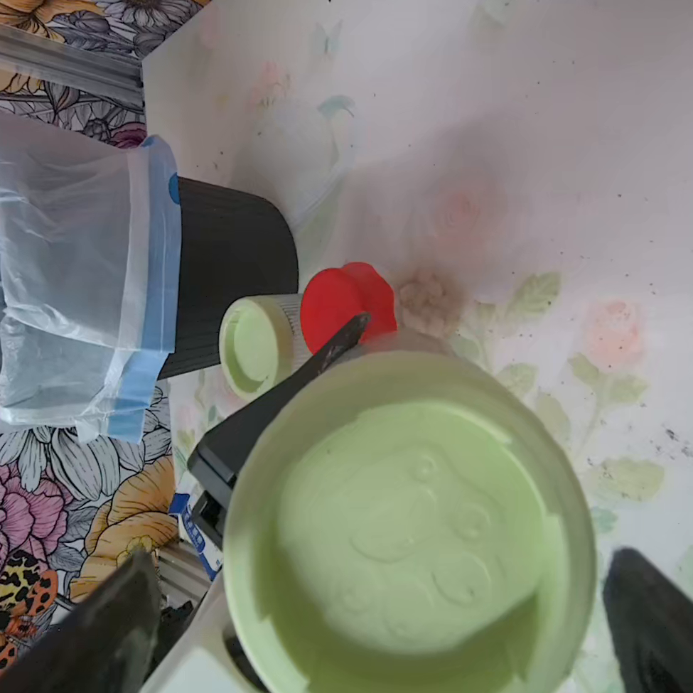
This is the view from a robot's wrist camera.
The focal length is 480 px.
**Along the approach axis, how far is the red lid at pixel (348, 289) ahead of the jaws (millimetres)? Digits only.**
228

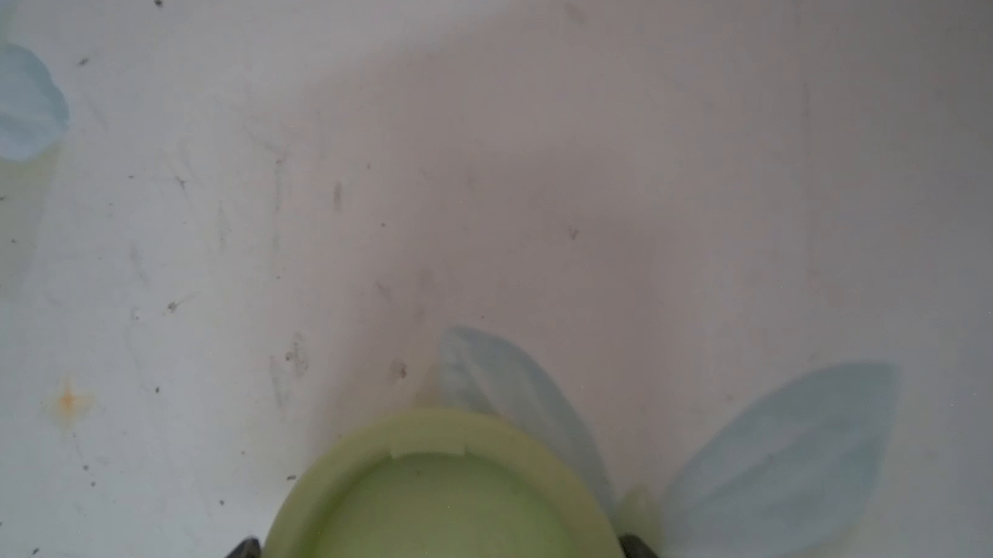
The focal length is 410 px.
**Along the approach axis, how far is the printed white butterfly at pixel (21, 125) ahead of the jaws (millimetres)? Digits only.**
72

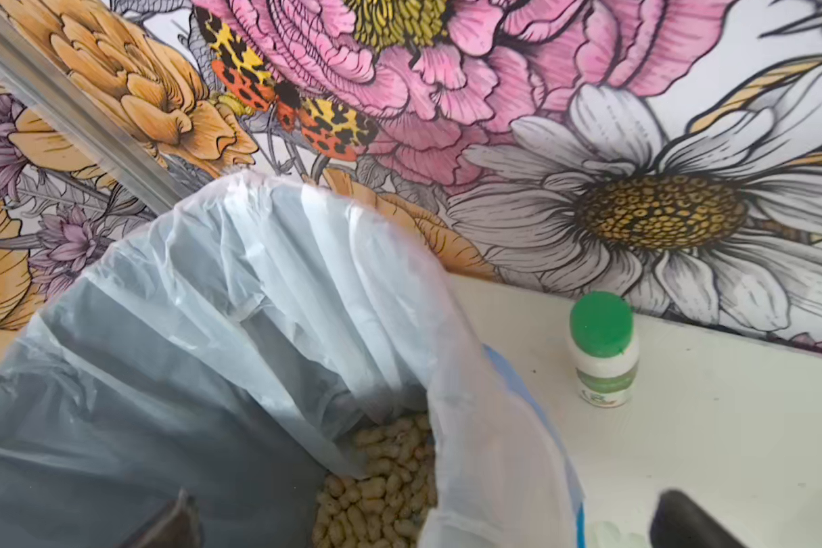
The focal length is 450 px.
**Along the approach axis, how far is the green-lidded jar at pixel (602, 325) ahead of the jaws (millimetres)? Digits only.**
188

